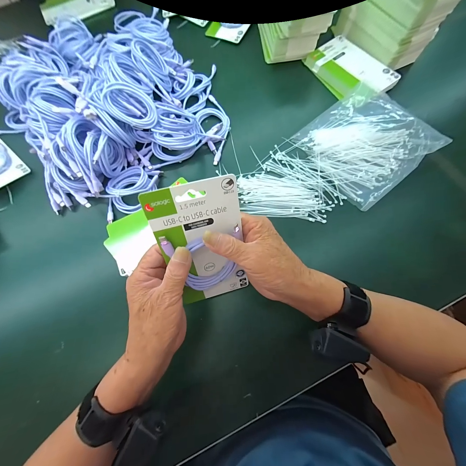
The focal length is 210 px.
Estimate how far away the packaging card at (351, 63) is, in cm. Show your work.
Endpoints: (332, 38), (385, 92)
True span ≈ 16.9 cm
Span in the image = √((385 - 332)² + (92 - 38)²) = 76 px
Depth = focal length × true span / span in the image = 210 × 16.9 / 76 = 46.7 cm
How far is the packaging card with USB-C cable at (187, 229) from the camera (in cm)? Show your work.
Endpoints: (189, 182), (214, 296)
True span ≈ 14.3 cm
Span in the image = √((214 - 189)² + (296 - 182)²) = 117 px
Depth = focal length × true span / span in the image = 210 × 14.3 / 117 = 25.7 cm
